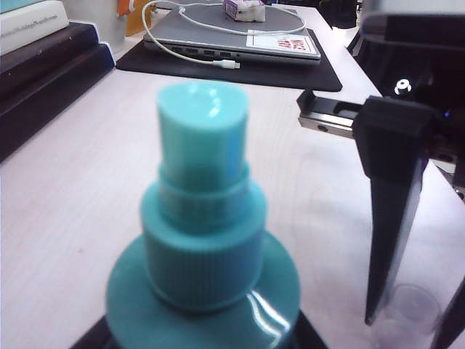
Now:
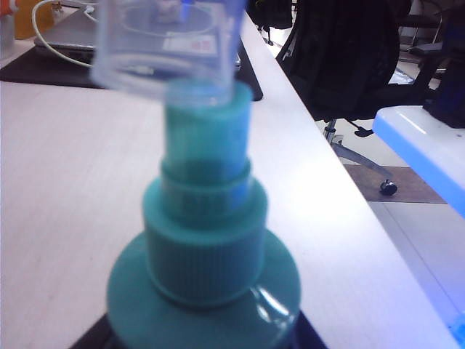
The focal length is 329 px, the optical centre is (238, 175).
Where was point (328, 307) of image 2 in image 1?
[413, 259]
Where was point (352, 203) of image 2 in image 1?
[433, 182]
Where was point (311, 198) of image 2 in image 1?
hidden
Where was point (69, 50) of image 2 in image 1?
[172, 45]
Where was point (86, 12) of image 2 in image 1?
[181, 12]
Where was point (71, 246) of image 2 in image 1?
hidden
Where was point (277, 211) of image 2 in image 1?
[362, 184]
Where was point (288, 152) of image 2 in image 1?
hidden
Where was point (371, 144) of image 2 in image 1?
hidden
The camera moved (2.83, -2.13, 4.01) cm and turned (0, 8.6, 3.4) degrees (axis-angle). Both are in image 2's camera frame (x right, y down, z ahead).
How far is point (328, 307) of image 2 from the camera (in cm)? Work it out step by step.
In image 1: (413, 259)
Lens distortion: small
Corrected for the turn = (413, 259) rotated by (0, -8.6, -3.4) degrees = (358, 245)
Shift in y = 245 - 307 = -62 px
Pixels from centre = 245 - 175 = 70 px
Depth = (focal length · move down - pixels from centre · move ahead) / shift = (329 · (-2.13) - 70 · 4.01) / (-62) = (-700.77 - 280.7) / (-62) = -981.47 / (-62) = 15.8 cm
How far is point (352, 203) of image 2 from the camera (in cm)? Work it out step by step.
In image 1: (433, 182)
Lens distortion: small
Corrected for the turn = (433, 182) rotated by (0, -8.6, -3.4) degrees = (371, 172)
Shift in y = 172 - 203 = -31 px
Pixels from centre = 172 - 175 = -3 px
Depth = (focal length · move down - pixels from centre · move ahead) / shift = (329 · (-2.13) - (-3) · 4.01) / (-31) = (-700.77 - (-12.03)) / (-31) = -688.74 / (-31) = 22.2 cm
